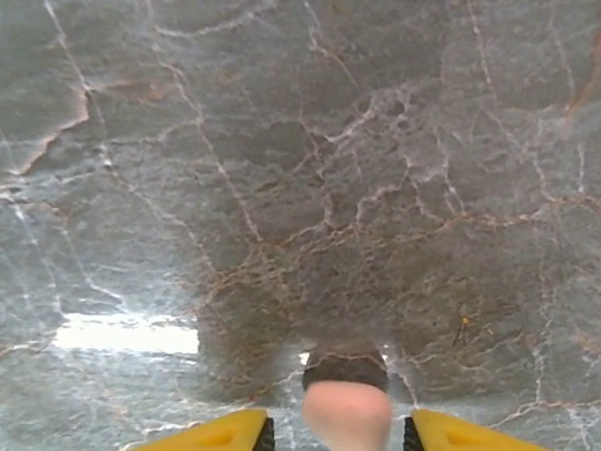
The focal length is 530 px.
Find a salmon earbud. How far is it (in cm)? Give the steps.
Location: (347, 430)
Opposite edges: (315, 434), (390, 432)
Size in pixels = sqrt((390 - 315)^2 + (434 - 432)^2) = 75 px
Physical size ≈ 1.3 cm
Depth = focal length * physical size / size in pixels = 530 * 1.3 / 75 = 9.2 cm
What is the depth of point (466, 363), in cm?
9.8
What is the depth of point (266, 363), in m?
0.099
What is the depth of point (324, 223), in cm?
8.9
